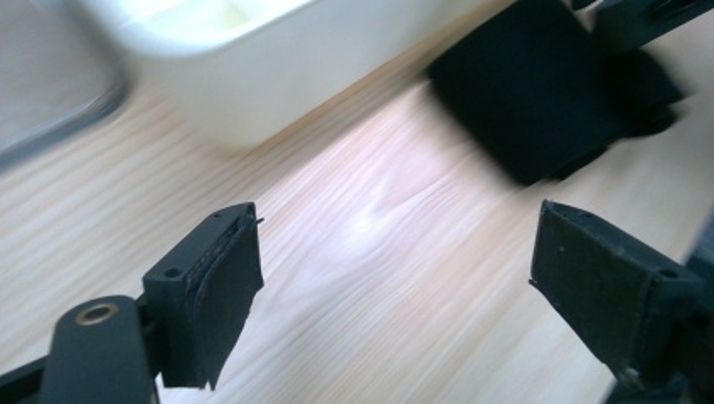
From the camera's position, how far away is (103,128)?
0.195 meters

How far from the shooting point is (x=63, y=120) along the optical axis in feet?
0.641

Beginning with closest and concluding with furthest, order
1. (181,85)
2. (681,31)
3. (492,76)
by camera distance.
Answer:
(181,85) < (492,76) < (681,31)

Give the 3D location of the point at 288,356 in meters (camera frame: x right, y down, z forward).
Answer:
(-0.029, 0.066, 0.156)

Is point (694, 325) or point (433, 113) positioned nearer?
point (694, 325)

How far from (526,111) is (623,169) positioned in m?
0.083

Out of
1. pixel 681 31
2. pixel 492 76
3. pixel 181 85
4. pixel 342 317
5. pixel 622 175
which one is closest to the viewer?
pixel 181 85

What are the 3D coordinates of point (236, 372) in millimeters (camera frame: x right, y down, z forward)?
(-50, 71, 151)

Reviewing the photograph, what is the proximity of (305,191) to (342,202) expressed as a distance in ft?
0.066

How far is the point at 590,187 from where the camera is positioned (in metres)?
0.206

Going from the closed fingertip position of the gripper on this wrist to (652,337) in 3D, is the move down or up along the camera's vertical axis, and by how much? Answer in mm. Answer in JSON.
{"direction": "down", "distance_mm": 17}

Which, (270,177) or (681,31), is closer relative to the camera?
(270,177)

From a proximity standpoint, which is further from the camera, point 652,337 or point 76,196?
point 76,196

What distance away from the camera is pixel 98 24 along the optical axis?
0.742ft

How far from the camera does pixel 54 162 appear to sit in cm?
18.5

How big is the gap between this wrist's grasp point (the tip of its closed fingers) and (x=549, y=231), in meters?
0.045

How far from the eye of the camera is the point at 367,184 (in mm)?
195

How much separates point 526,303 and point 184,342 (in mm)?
158

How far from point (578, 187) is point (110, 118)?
263mm

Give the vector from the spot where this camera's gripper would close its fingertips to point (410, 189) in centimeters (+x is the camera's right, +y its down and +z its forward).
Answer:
(1.9, -1.4, 8.2)

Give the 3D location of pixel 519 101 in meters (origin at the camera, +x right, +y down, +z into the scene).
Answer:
(0.082, -0.051, 0.184)

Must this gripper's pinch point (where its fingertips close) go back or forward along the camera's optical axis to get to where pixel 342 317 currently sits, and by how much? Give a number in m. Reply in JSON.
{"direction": "forward", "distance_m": 0.051}

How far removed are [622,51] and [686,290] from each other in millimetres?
139

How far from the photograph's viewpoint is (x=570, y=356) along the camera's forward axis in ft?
0.543

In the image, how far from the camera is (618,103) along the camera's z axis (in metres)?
0.172

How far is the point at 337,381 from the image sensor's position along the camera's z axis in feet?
0.502

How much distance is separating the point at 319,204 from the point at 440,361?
93mm
